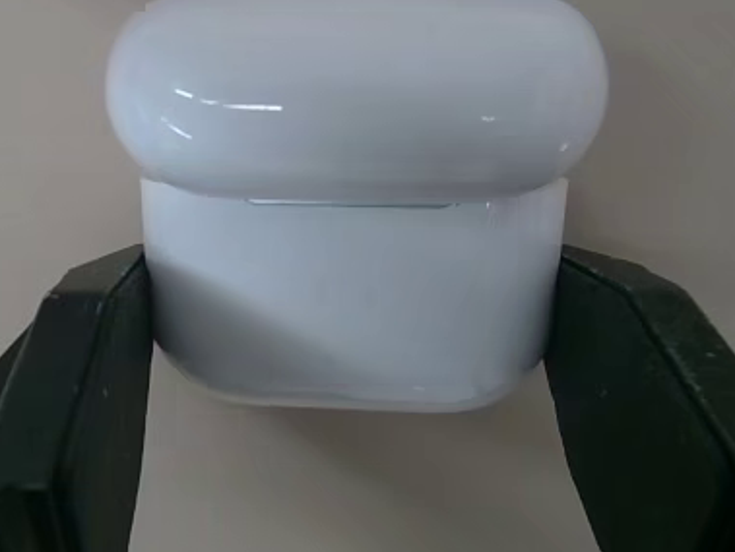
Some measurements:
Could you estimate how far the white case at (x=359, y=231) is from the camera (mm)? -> about 82 mm
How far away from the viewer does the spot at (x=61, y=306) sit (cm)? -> about 7.5 cm
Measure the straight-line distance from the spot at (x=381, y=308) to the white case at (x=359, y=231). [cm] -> about 0.9 cm
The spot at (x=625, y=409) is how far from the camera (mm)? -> about 77 mm
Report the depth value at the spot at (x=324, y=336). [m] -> about 0.086 m
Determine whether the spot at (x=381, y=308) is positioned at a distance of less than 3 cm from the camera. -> no
